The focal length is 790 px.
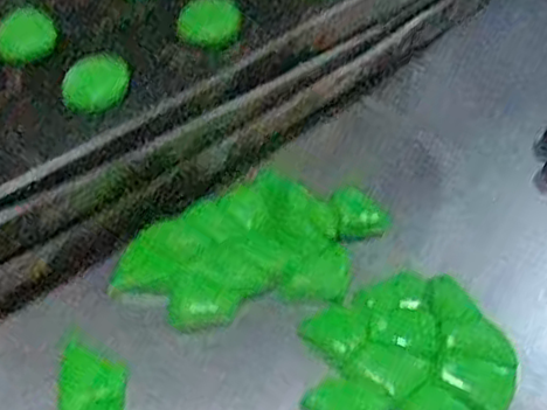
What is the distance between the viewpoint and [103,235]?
621 millimetres

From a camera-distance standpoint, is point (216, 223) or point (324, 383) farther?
point (216, 223)

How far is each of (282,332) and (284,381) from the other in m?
0.04

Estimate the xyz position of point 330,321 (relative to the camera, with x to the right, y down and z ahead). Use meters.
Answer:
(0.044, 0.090, 0.607)

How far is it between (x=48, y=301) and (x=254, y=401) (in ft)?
0.58

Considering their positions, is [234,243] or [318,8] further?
[318,8]

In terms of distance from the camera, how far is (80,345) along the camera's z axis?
0.59 meters

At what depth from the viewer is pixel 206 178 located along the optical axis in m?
0.65

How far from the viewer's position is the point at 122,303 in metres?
0.61

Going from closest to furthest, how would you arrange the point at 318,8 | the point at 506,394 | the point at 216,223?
1. the point at 506,394
2. the point at 216,223
3. the point at 318,8

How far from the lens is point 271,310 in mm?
608

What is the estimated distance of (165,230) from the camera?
2.086 ft

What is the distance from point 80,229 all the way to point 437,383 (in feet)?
0.97

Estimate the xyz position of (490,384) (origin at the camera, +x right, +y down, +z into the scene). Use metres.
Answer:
(0.159, 0.132, 0.578)

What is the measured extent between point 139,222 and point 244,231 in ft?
0.28

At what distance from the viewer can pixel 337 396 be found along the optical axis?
1.880 feet

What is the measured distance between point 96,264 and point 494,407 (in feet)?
1.05

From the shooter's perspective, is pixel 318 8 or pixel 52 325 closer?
pixel 52 325

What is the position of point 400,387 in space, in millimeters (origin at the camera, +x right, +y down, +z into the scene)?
(93, 133, 575)

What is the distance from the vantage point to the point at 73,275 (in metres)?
0.61

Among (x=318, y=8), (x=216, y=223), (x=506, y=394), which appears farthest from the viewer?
(x=318, y=8)

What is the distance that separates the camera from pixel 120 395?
1.867ft

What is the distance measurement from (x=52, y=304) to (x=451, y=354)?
0.30 metres
